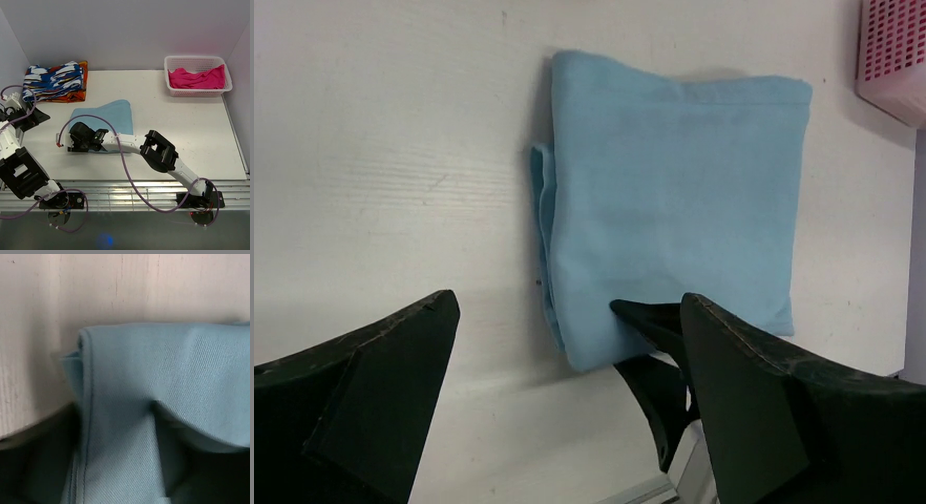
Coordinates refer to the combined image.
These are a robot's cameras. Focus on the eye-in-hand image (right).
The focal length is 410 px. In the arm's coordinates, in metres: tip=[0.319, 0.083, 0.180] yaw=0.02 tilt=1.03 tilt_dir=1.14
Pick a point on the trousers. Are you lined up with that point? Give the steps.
Trousers: pixel (673, 189)
Spot straight below the gripper: (436, 279)
Offset right in the picture ~ 0.197 m
Offset up in the picture ~ 0.074 m
Picture right, in the arm's axes = (cos(yaw), sin(yaw)) = (cos(0.02), sin(0.02)) = (1.000, 0.020)
Picture up, in the arm's axes = (-sin(yaw), cos(yaw)) = (-0.020, 1.000)
Move = offset right * picture right + offset up * picture up = 0.197 * (1.000, 0.020) + 0.074 * (-0.020, 1.000) = (0.196, 0.078) m
Goal = tip + move = (0.319, 0.083) + (0.196, 0.078) = (0.515, 0.161) m
Length of the move = sqrt(0.196**2 + 0.078**2) = 0.211 m
Lined up (within 0.02 m)? 0.211 >= 0.02, so no
